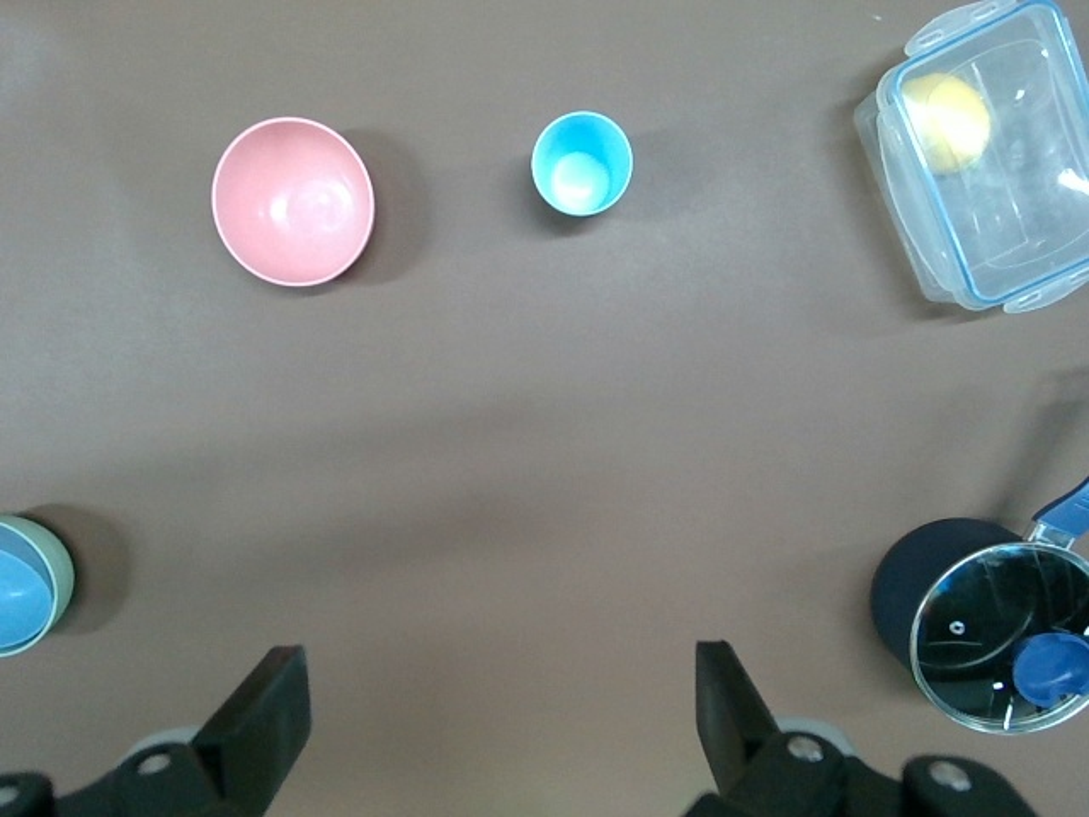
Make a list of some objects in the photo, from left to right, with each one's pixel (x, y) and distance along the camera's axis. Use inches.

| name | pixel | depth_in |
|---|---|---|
| light green cup | [38, 577] | 23.5 |
| pink bowl | [293, 201] | 22.9 |
| blue cup | [582, 160] | 22.5 |
| yellow ball | [950, 119] | 20.9 |
| clear plastic container | [977, 143] | 21.2 |

